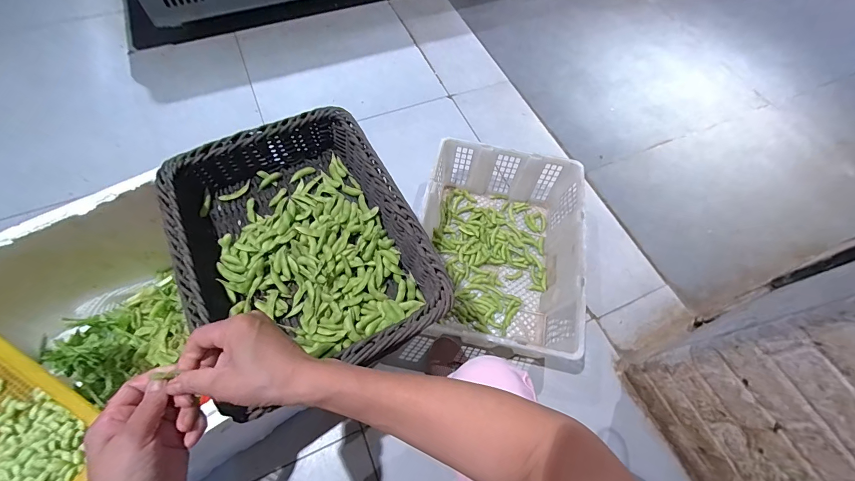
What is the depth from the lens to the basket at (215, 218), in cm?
52.1
